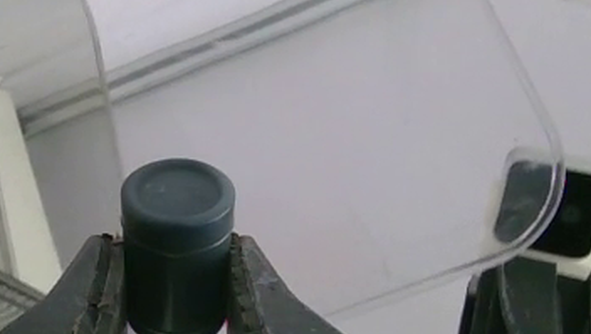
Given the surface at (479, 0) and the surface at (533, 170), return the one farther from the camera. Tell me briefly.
The surface at (479, 0), by depth.
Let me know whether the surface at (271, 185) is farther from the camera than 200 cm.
no
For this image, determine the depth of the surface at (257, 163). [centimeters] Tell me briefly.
Around 75.1 cm.
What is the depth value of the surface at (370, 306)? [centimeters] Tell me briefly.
About 70.5 cm.
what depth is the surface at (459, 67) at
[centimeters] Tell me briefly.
75.9 cm, roughly.
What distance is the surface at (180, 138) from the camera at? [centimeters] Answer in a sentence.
It's about 76.0 cm away.
